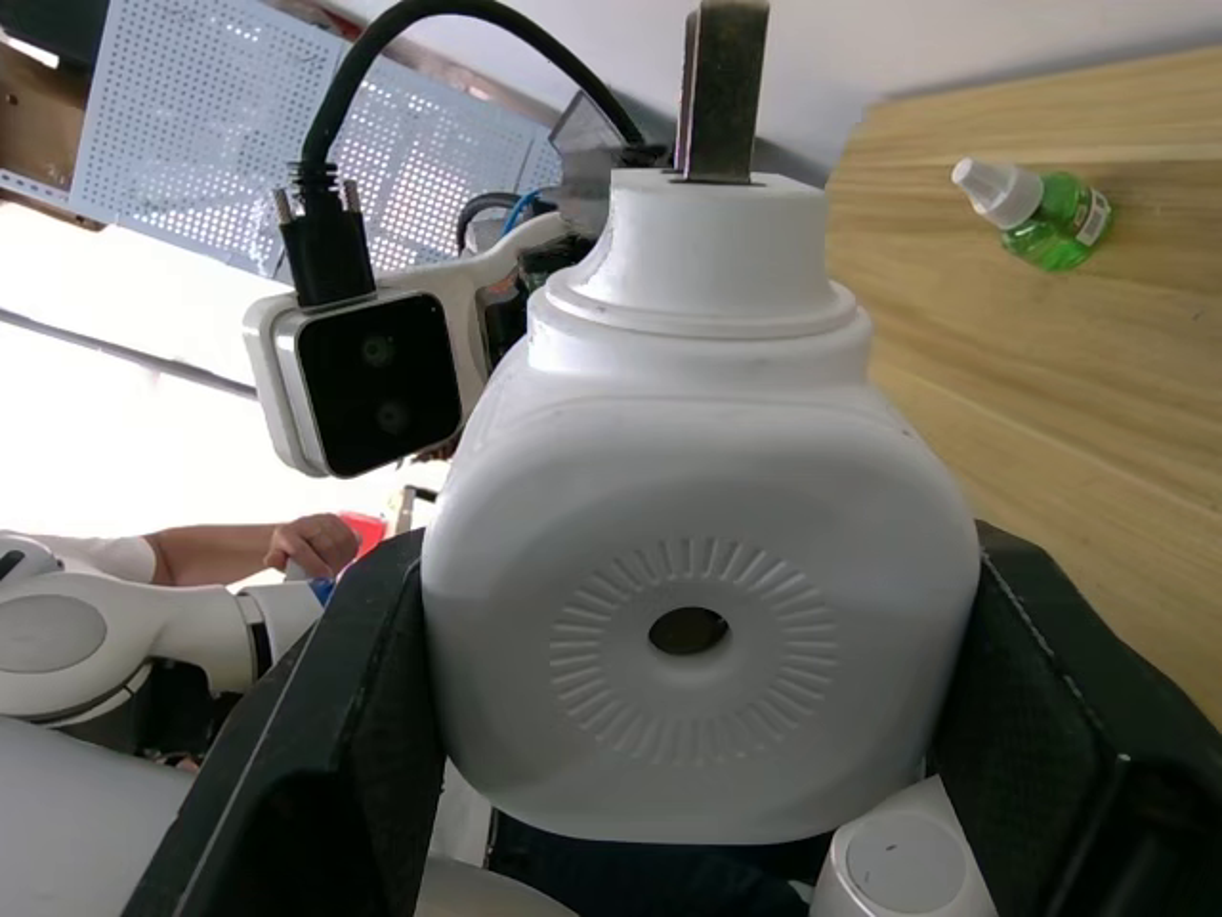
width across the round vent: 29 millimetres.
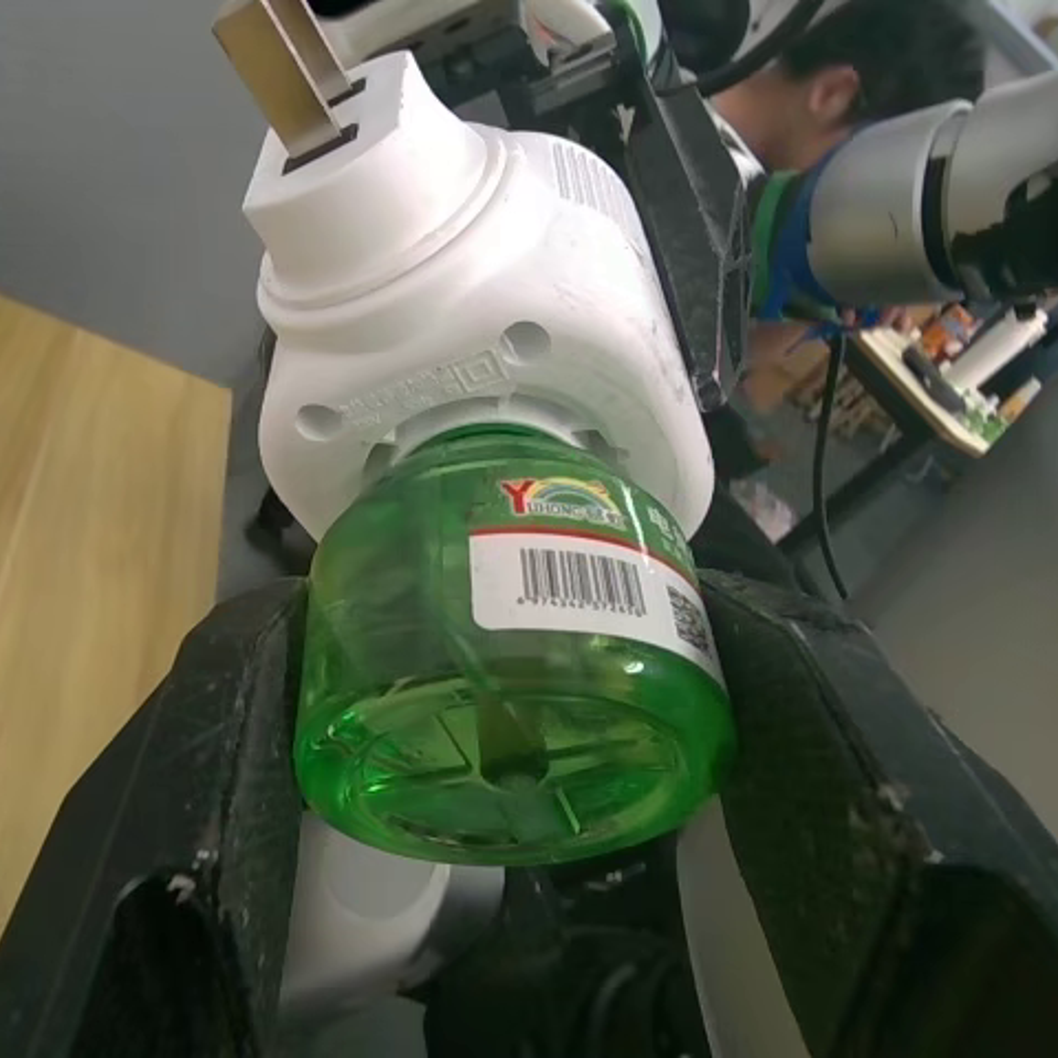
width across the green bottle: 38 millimetres.
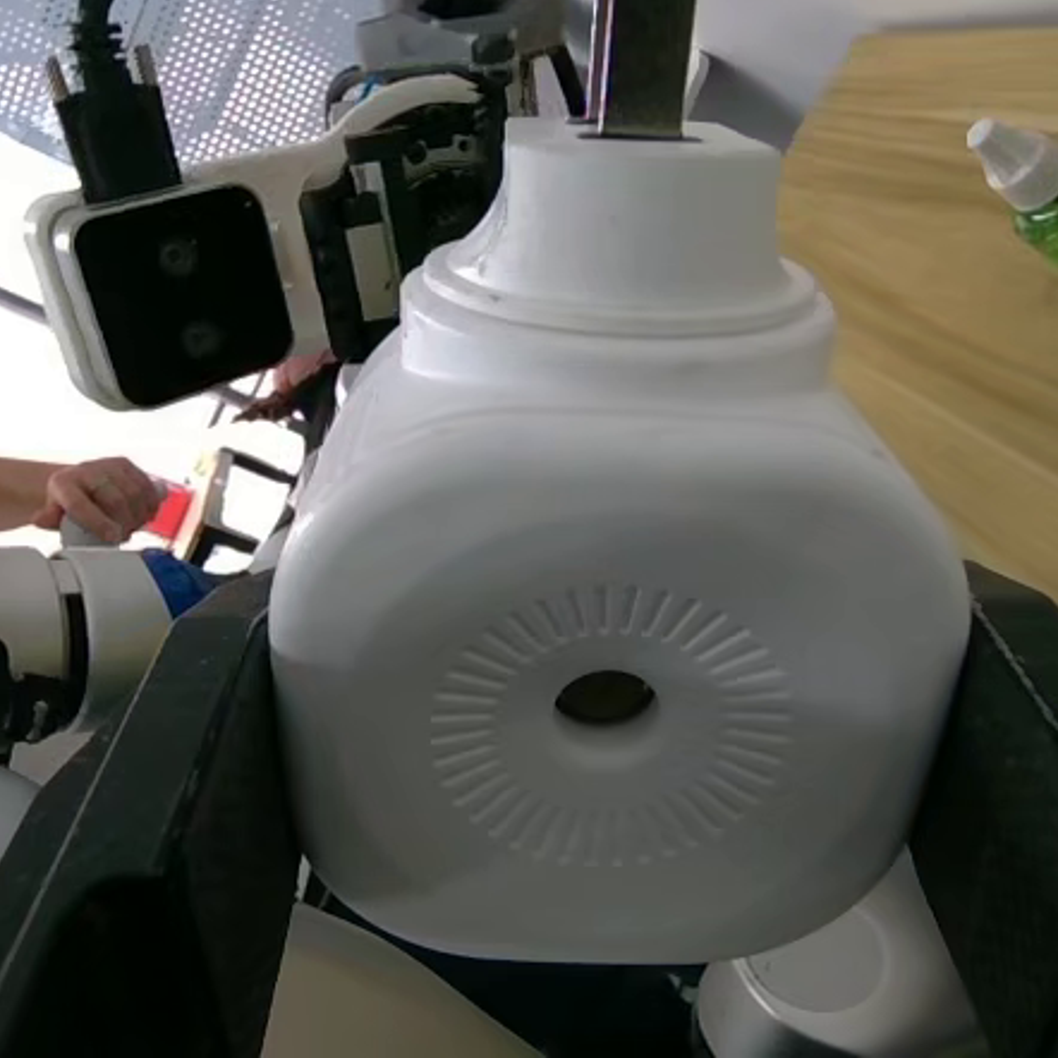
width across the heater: 51 millimetres.
